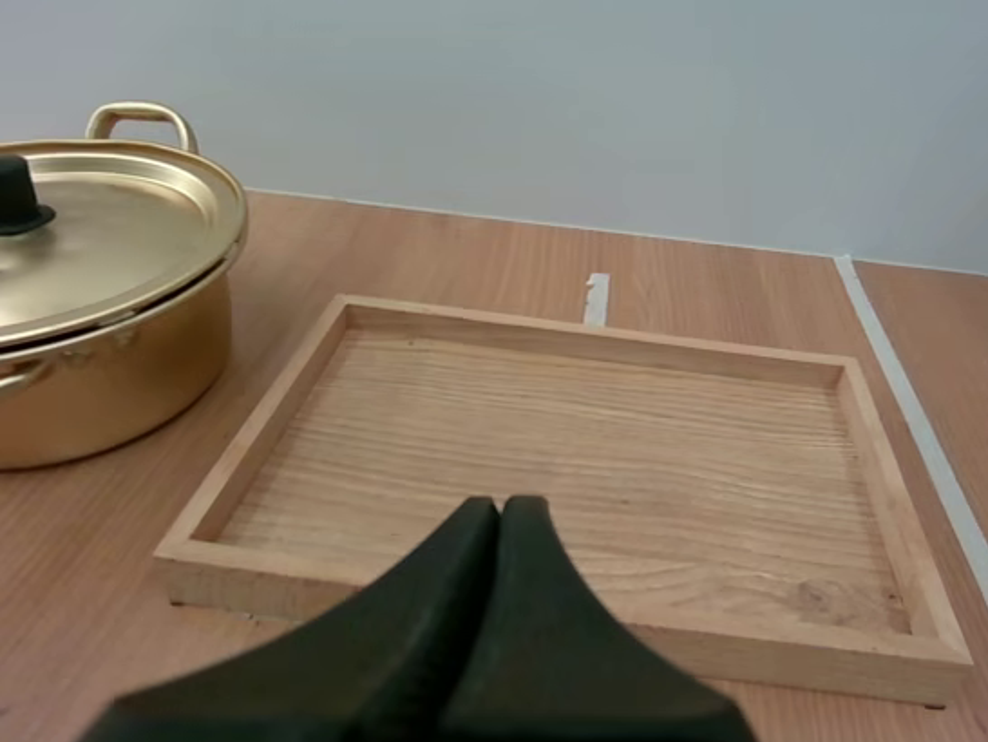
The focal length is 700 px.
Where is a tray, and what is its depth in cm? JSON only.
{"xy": [721, 484], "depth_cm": 28.9}
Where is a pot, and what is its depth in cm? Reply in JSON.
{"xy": [122, 232], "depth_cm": 28.2}
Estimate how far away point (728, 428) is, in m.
0.317
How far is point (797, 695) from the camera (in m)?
0.225
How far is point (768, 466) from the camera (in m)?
0.300
